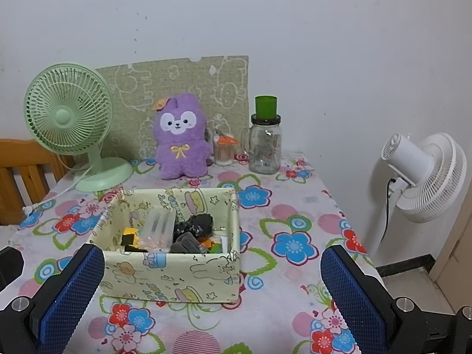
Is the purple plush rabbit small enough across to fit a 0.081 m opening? no
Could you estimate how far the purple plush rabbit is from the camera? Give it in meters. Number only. 0.641
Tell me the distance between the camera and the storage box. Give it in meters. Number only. 0.304
